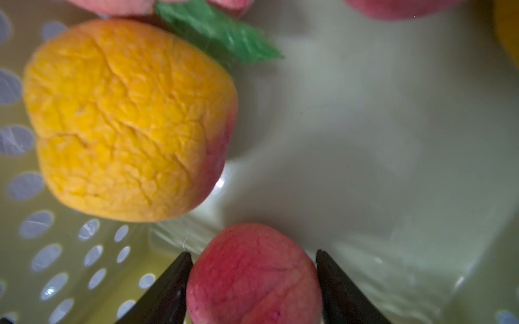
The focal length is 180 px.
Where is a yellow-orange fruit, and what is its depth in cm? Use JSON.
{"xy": [126, 120], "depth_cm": 5.1}
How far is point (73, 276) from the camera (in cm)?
9.0
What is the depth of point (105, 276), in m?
0.10
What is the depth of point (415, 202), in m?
0.09
